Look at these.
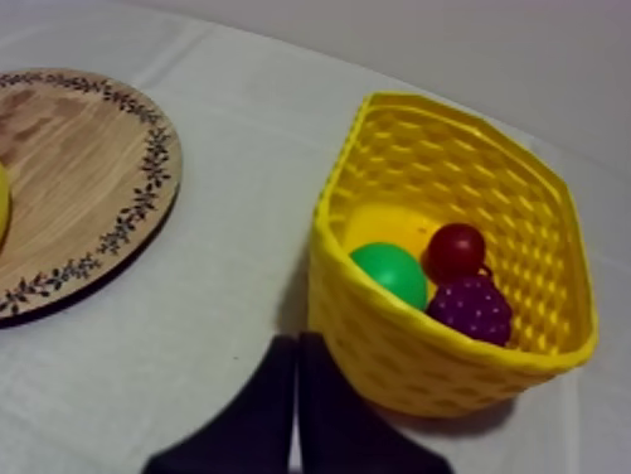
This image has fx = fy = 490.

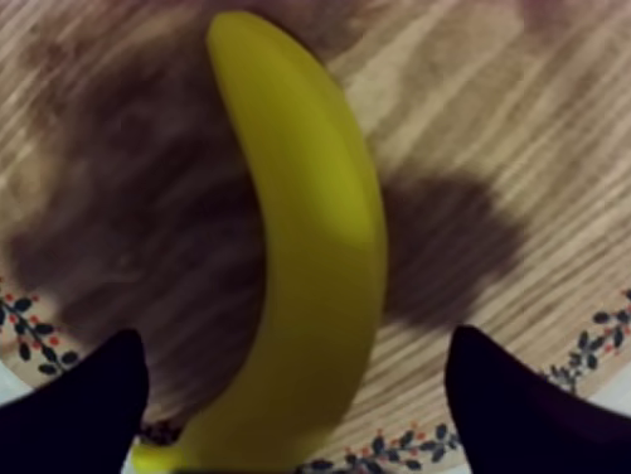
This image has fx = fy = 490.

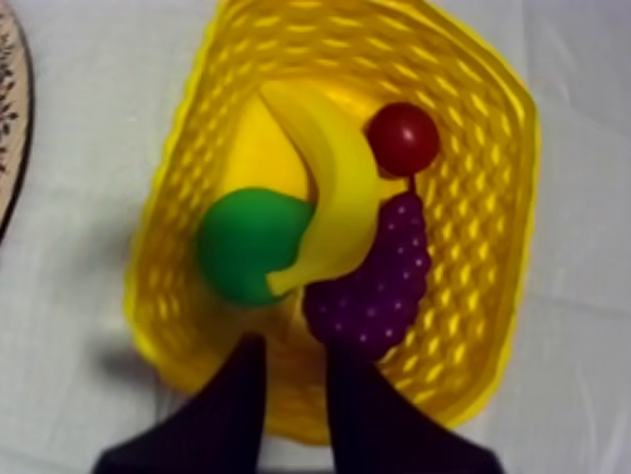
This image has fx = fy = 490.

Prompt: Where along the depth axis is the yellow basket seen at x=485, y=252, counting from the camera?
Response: 25.8 cm.

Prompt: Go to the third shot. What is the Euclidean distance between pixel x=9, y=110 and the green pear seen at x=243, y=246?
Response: 18.2 cm.

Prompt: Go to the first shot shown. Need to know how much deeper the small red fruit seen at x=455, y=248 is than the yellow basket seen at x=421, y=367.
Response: 12.7 cm.

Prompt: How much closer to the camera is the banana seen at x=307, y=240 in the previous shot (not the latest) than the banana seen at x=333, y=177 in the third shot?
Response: 14.4 cm.

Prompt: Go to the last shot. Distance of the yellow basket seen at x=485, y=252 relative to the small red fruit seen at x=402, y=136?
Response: 8.4 cm.

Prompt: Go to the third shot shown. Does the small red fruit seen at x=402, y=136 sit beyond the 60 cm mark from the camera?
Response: No.

